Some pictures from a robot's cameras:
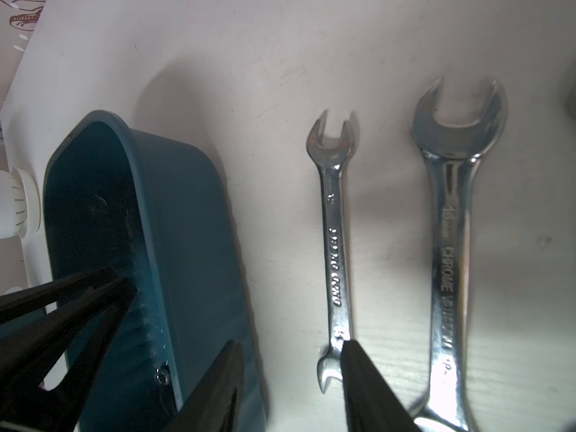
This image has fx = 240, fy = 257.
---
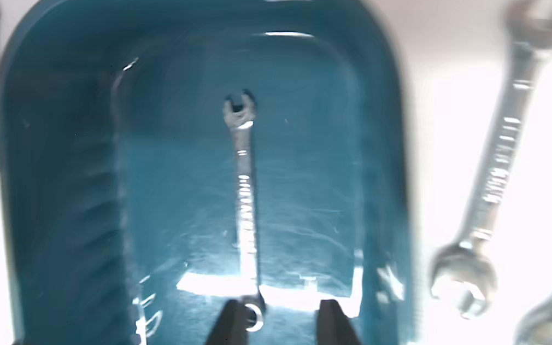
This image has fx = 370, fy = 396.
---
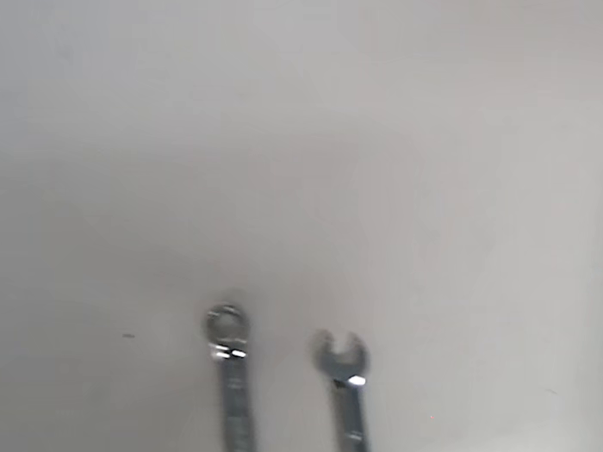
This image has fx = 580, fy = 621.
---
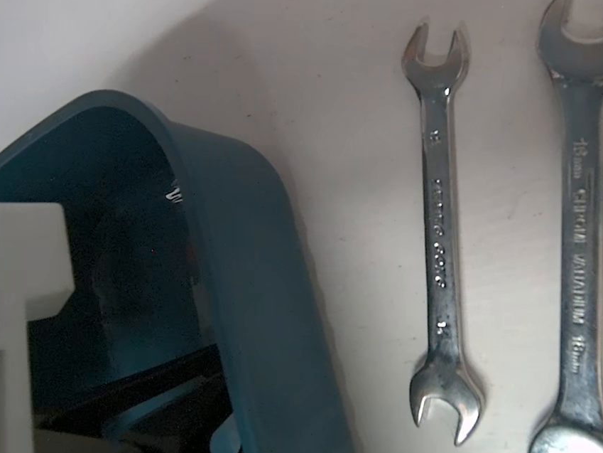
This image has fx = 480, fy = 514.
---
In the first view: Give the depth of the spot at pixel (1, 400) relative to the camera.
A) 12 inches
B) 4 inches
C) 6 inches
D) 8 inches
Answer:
B)
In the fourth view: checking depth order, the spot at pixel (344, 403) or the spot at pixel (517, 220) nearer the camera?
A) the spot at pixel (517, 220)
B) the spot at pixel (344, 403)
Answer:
A)
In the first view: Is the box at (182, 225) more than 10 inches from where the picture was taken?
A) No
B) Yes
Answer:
A)
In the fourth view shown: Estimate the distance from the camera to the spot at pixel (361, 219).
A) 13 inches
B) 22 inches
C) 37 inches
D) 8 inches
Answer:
D)
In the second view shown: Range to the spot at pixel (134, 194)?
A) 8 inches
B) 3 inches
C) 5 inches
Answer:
A)
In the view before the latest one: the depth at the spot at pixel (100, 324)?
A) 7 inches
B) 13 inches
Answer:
A)
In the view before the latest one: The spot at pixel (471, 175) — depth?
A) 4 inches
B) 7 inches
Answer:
B)
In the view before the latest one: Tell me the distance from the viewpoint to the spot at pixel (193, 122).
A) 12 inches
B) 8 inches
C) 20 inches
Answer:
B)
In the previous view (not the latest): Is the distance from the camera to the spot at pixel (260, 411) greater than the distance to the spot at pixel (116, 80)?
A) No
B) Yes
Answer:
A)
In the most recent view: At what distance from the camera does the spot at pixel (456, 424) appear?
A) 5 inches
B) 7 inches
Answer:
B)
